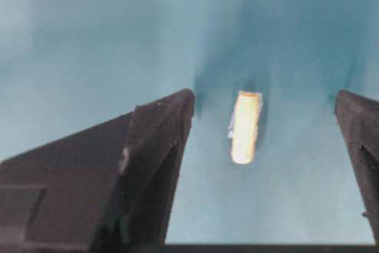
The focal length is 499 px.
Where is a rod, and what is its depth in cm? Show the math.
Pixel: (244, 127)
Edge pixels: (237, 164), (250, 91)
Size in the image = √((250 − 237)² + (164 − 91)²) = 74 px
Actual size ≈ 2.5 cm
Distance from the camera = focal length × actual size ÷ size in the image = 499 × 2.5 ÷ 74 = 16.9 cm
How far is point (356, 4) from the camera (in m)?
0.155
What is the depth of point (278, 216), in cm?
17.4
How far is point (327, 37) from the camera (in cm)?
15.7
